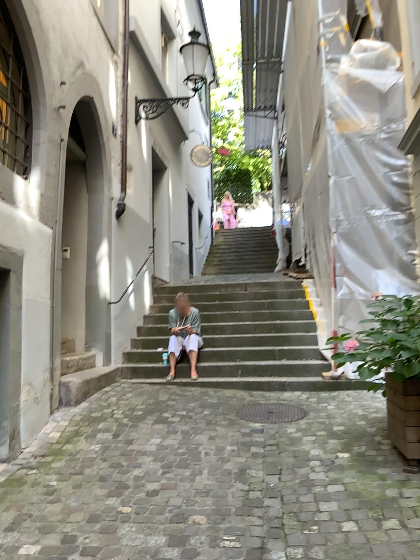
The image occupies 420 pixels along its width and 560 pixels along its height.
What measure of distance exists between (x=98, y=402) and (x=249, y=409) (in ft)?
4.92

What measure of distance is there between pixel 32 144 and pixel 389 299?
3.24 metres

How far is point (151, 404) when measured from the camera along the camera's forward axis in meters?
4.62

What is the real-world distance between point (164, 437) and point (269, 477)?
1076 mm

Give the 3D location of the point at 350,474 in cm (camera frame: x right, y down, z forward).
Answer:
(86, 121, 290)

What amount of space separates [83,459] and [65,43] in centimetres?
358

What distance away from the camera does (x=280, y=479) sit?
9.63 feet

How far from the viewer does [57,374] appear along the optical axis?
14.7ft

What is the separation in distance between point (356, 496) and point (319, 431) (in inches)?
46.1

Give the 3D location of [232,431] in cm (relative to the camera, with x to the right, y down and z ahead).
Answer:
(17, 127, 390)

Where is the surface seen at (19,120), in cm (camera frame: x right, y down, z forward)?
(-167, -138, 411)

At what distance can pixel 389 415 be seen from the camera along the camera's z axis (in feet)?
10.3

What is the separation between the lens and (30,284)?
3848mm

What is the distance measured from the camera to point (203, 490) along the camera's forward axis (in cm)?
283

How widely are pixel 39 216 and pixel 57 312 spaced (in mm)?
968

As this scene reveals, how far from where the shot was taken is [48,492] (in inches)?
114

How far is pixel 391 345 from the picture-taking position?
269cm

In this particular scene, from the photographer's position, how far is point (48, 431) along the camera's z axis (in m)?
3.95
